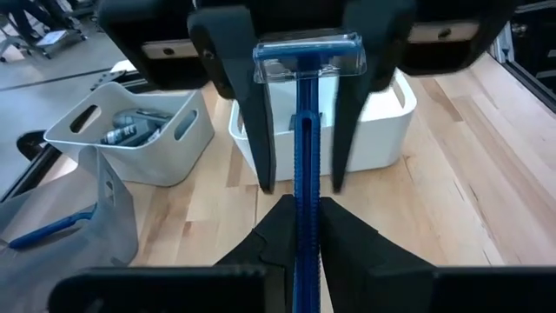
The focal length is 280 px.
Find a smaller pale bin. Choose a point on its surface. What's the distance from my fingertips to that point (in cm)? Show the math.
Where the fingertips would meet: pixel (306, 208), depth ≈ 11.0 cm
Smaller pale bin: pixel (155, 163), depth ≈ 34.0 cm
Forward = object depth − fingertip depth = 34.0 − 11.0 = 23.0 cm
Right of the fingertips ≈ -16.2 cm
Down from the fingertips ≈ -1.3 cm
Straight-line distance = √(forward² + right² + down²) = √(23.0² + (-16.2)² + (-1.3)²) = 28.2 cm
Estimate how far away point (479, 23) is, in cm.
12.9
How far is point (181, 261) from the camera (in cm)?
29.7
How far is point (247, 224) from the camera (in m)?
0.312
